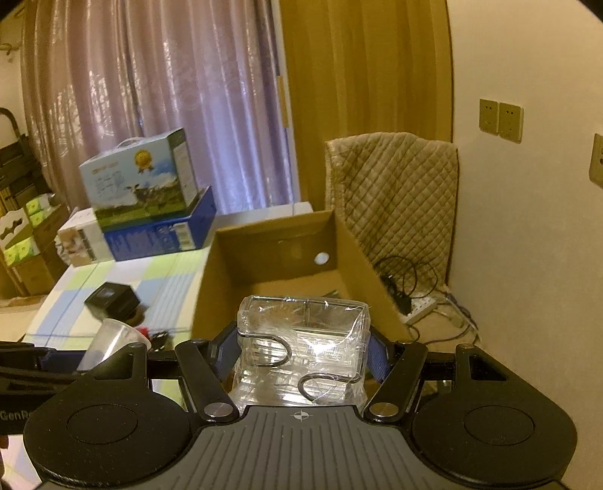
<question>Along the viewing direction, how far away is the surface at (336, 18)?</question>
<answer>52.5 centimeters</answer>
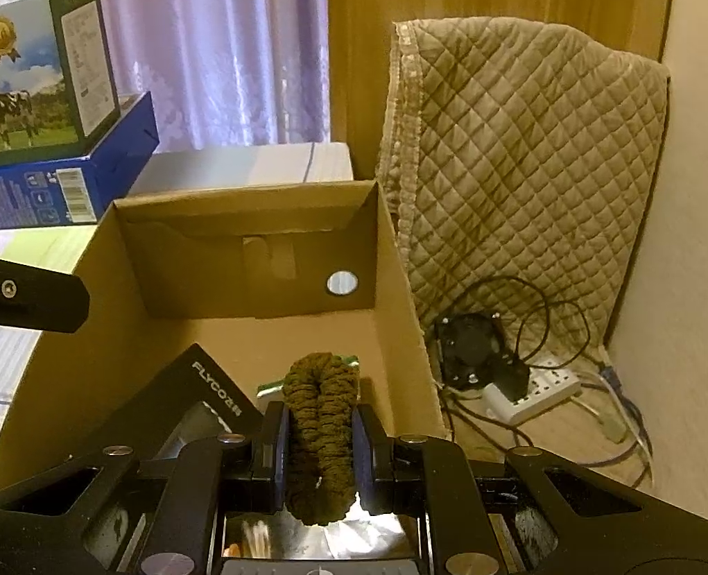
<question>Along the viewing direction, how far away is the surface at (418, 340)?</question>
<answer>25.3 centimeters</answer>
